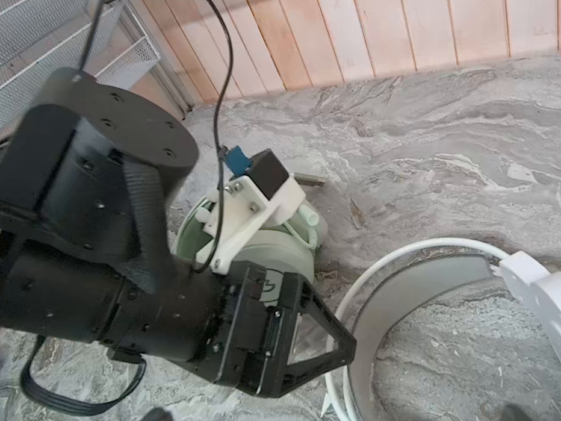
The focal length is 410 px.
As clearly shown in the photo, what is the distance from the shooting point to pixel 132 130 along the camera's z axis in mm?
192

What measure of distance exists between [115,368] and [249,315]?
0.331 m

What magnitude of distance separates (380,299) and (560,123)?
0.942ft

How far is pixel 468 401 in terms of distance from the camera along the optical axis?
0.295 m

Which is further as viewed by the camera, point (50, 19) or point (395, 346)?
point (50, 19)

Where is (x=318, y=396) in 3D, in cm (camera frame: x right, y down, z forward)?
(3.5, 15.2, 35.7)

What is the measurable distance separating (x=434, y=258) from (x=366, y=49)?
44.0cm

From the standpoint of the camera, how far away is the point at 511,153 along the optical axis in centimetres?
42.6

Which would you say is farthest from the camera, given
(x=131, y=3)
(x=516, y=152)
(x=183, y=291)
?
(x=131, y=3)

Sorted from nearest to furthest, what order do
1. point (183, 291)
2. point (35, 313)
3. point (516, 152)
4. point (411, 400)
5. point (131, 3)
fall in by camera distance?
point (35, 313), point (183, 291), point (411, 400), point (516, 152), point (131, 3)

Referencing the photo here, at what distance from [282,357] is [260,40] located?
2.176 ft

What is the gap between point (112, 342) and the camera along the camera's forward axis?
0.773 ft

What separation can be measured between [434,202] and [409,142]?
11.4 cm

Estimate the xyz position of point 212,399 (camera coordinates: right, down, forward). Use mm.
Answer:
(-63, 171, 410)

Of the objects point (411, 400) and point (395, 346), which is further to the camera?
point (395, 346)

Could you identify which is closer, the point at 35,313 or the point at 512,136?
the point at 35,313

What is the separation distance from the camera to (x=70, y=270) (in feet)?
0.711

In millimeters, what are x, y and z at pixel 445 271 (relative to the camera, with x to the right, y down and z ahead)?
(155, 54, 363)

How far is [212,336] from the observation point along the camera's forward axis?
0.249 meters

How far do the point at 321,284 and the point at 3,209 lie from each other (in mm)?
302

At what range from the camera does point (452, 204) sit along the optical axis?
420mm

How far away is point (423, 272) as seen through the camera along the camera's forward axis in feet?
1.205

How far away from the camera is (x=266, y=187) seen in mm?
297
